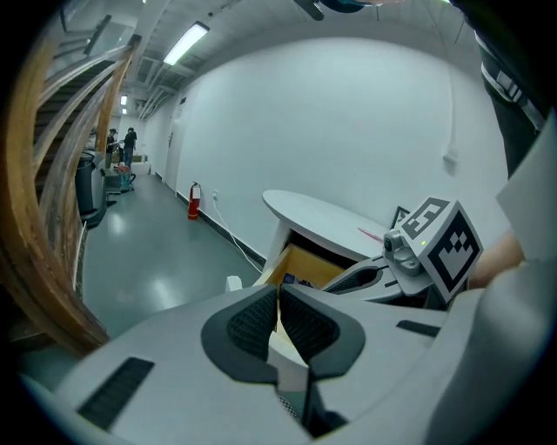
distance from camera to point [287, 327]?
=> 88 mm.
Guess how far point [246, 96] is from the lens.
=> 1023 mm.
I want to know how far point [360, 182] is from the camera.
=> 706 mm.
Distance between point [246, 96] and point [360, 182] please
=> 1326 mm.
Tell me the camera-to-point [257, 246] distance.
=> 1196 mm.
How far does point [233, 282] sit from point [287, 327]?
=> 97 mm.
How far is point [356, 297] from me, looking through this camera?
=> 117 mm.
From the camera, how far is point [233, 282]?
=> 159 mm.
